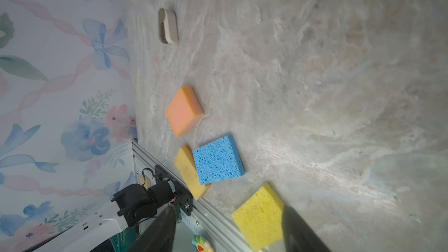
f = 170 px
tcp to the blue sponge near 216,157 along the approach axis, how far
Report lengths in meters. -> 0.216 metres.
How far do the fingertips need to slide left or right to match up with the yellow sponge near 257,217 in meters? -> Right: 0.054 metres.
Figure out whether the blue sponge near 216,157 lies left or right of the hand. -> Left.
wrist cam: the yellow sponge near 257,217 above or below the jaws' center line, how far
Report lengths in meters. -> Down: 0.198 metres.
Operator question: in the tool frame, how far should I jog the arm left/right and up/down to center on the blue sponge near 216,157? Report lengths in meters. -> Left: 0.021 metres and down: 0.135 metres.
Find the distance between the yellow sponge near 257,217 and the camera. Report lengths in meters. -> 0.306 metres.
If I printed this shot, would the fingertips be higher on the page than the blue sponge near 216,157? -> No.
